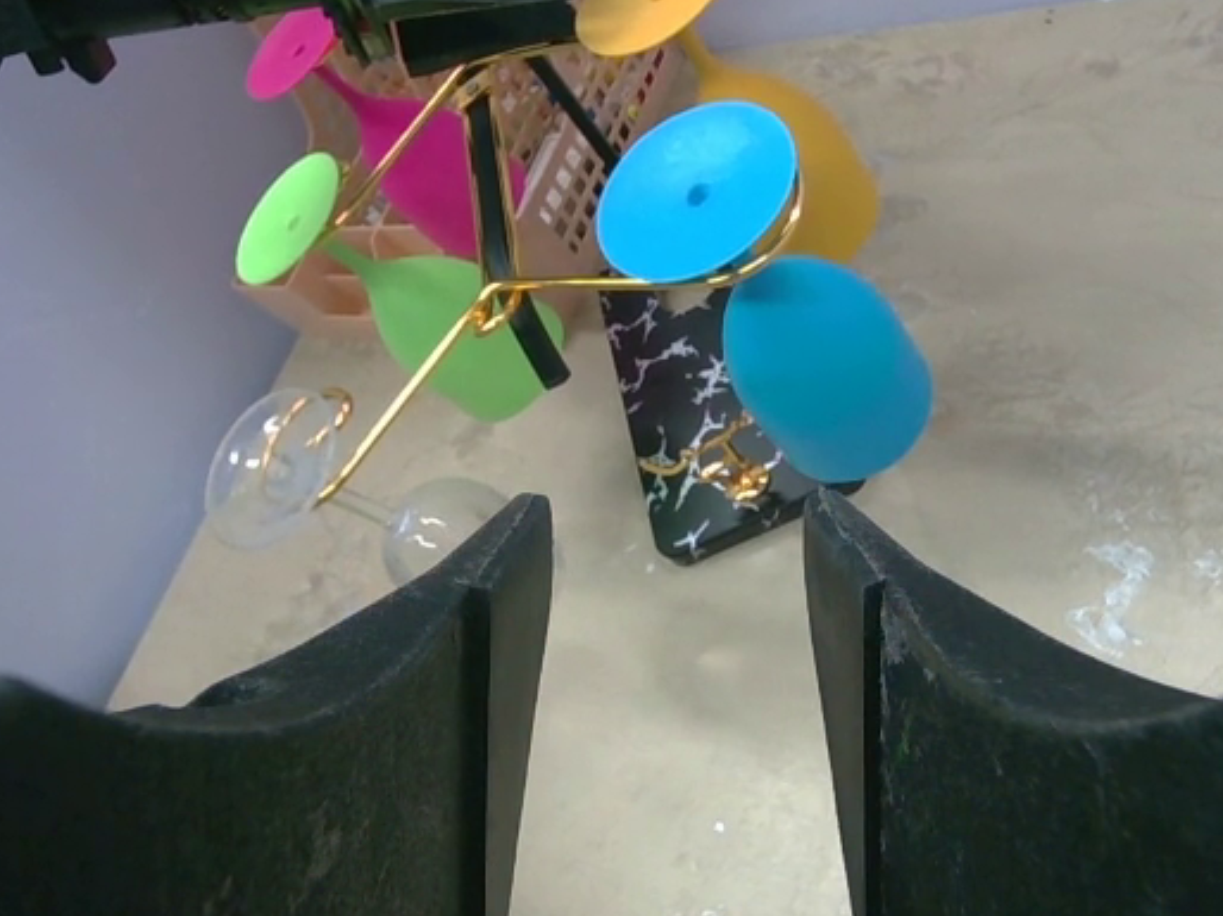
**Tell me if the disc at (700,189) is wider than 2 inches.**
yes

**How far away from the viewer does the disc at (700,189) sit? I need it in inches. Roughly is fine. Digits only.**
13

